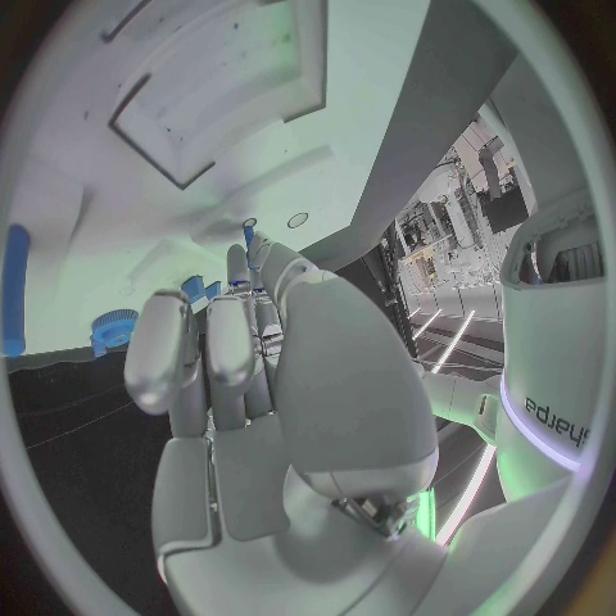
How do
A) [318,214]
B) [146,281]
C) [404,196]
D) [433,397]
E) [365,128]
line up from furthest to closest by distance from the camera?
[433,397] → [404,196] → [318,214] → [146,281] → [365,128]

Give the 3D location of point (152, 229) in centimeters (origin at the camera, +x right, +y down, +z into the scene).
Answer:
(-9.6, -4.0, 8.1)

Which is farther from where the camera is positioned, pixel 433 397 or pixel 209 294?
pixel 433 397

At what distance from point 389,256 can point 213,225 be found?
0.672 m

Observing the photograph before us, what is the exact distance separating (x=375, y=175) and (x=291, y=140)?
0.373ft

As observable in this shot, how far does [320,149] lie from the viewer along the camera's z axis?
97 mm

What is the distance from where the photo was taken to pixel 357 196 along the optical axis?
183mm

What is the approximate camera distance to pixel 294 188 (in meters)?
0.120

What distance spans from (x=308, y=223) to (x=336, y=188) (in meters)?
0.050

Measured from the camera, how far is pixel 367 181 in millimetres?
159

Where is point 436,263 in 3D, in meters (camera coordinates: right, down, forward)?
(2.583, -0.661, 2.679)

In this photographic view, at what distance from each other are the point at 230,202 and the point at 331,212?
126mm

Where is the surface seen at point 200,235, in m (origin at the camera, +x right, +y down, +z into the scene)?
(-0.077, -0.044, 0.115)

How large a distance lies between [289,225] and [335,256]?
27.3 cm

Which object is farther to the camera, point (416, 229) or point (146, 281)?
point (416, 229)

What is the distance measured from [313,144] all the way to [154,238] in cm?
11.6

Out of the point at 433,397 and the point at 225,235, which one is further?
the point at 433,397

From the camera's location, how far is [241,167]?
0.270 ft

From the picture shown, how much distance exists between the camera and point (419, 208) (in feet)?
8.200

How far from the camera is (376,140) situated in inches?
4.13

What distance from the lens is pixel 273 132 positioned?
2.84 inches

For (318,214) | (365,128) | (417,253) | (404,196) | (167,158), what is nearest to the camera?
(167,158)

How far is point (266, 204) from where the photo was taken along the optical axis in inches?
4.79
